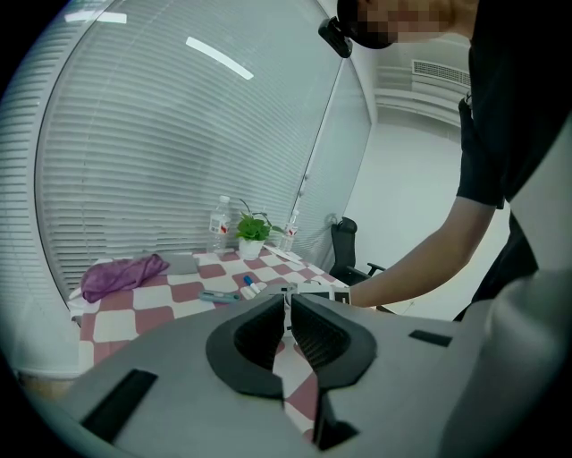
more distant of the surface at <246, 168> / the surface at <379, 202>:
surface at <379, 202>
the surface at <264, 200> depth from viewpoint (centimetres):
65.8
depth of the surface at <250, 270> (centimetres):
46.7
